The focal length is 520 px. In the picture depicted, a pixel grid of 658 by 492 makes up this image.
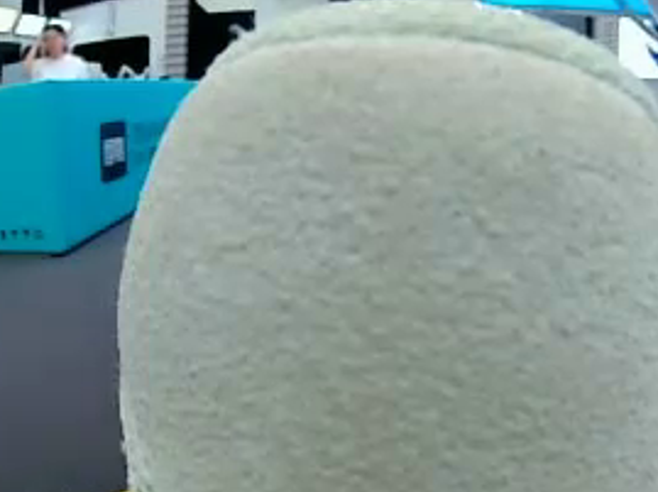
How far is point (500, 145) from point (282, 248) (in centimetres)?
2.1

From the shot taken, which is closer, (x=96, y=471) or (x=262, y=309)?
(x=262, y=309)

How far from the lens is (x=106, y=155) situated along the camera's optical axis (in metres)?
0.45

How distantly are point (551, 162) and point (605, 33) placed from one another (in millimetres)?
4714

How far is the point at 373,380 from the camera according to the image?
4.2 cm

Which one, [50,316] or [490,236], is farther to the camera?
[50,316]

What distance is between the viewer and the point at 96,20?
5.62 metres

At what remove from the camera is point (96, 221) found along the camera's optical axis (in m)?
0.43

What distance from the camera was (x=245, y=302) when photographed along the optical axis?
4.5 cm

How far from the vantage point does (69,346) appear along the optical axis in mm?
241

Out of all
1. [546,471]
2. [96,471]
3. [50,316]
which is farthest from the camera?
[50,316]

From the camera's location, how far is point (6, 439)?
0.16 metres

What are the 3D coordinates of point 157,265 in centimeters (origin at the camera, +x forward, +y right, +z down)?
(4.9, -1.7, 0.2)

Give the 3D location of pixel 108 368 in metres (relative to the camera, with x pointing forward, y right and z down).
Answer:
(0.221, -0.104, 0.055)

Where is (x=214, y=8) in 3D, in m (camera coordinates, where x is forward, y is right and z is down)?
(5.545, -1.401, -2.783)

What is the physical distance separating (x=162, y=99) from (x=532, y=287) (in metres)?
0.60

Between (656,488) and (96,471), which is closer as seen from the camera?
(656,488)

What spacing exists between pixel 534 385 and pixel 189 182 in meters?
0.04

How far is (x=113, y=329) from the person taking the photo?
262 mm

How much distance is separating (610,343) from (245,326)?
3.3 centimetres

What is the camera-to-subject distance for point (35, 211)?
373 mm

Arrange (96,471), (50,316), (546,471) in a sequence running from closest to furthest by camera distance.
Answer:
1. (546,471)
2. (96,471)
3. (50,316)

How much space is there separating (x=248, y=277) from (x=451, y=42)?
0.03m
